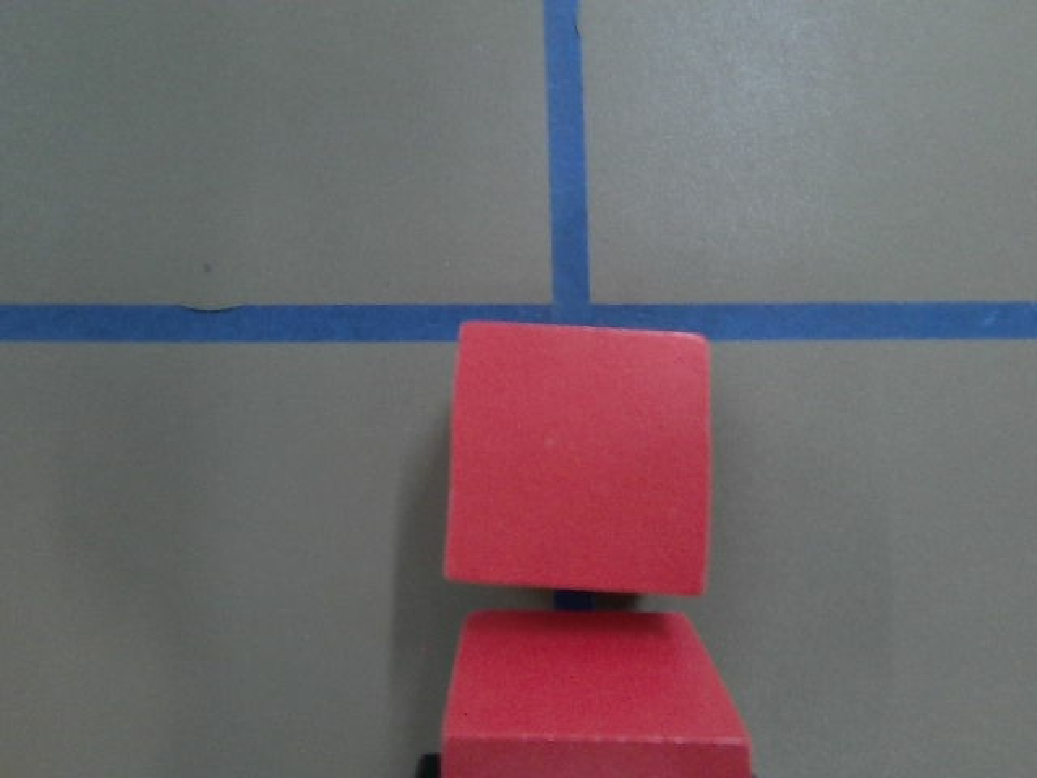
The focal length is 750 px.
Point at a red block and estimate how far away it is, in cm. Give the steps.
Pixel: (559, 696)
Edge pixels: (449, 694), (728, 694)
Size in the image = 728 − 449 = 279 px
Real size ≈ 5.0 cm
Depth = focal length × real size ÷ size in the image = 750 × 5.0 ÷ 279 = 13.4 cm
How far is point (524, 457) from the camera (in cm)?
14.6
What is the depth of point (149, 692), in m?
0.190
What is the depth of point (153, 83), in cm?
20.7
